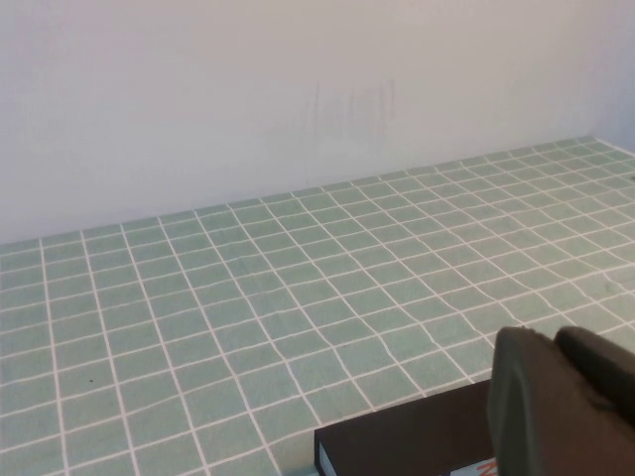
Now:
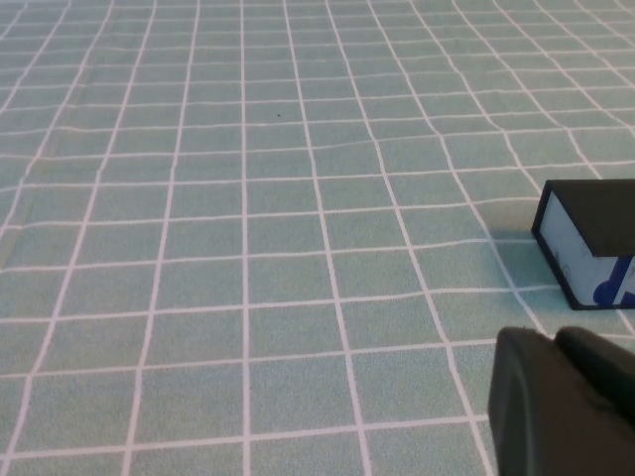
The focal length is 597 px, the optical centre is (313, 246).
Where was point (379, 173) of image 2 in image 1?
[188, 429]
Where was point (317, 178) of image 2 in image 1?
[134, 450]
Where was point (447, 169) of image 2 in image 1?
[245, 410]
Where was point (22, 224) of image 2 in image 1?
out of view
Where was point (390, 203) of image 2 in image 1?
[200, 464]
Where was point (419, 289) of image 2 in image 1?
out of view
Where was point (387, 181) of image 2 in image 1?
[196, 438]
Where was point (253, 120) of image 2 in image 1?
[67, 392]
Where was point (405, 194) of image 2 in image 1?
[212, 449]
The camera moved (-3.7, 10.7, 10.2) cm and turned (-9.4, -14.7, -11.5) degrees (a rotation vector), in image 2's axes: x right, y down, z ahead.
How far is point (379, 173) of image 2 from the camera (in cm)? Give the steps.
Match in image 1: (188, 429)
Lens distortion: small
Corrected for the turn = (188, 429) rotated by (9.4, 14.7, 11.5) degrees = (321, 311)
Disparity in y = 311 − 173 = 138 px
Pixels from centre = 311 − 246 = 65 px
Depth = (focal length × move down − pixels from centre × move ahead) / disparity = (597 × 10.7 − 65 × 10.2) / 138 = (6387.9 − 663) / 138 = 5724.9 / 138 = 41.5 cm
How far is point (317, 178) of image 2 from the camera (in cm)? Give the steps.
Match in image 1: (134, 450)
Lens distortion: small
Corrected for the turn = (134, 450) rotated by (9.4, 14.7, 11.5) degrees = (271, 317)
Disparity in y = 317 − 178 = 139 px
Pixels from centre = 317 − 246 = 71 px
Depth = (focal length × move down − pixels from centre × move ahead) / disparity = (597 × 10.7 − 71 × 10.2) / 139 = (6387.9 − 724.2) / 139 = 5663.7 / 139 = 40.7 cm
